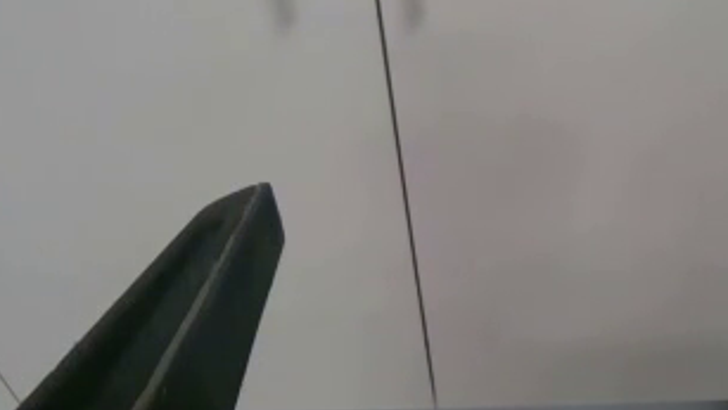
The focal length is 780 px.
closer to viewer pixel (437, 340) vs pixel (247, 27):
pixel (247, 27)
